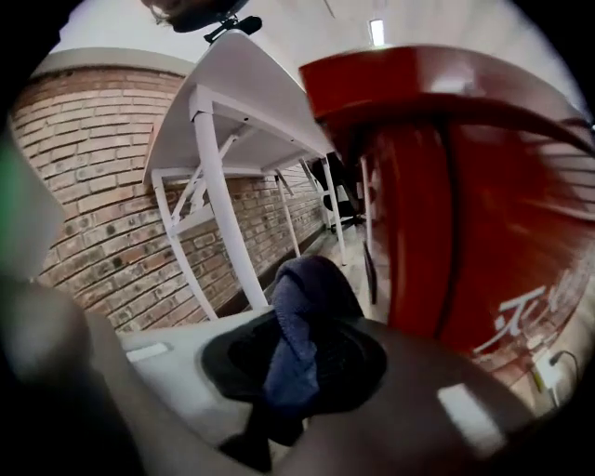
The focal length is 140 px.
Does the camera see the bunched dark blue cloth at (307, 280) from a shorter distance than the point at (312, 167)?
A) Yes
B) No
A) Yes
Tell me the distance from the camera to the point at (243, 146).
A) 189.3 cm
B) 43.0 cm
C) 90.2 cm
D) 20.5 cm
B) 43.0 cm
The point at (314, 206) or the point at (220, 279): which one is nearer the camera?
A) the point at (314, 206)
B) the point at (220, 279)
B) the point at (220, 279)
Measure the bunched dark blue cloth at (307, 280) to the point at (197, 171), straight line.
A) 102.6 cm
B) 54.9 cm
B) 54.9 cm
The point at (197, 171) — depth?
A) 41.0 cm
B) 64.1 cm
A) 41.0 cm
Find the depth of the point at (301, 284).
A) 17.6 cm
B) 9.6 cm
B) 9.6 cm
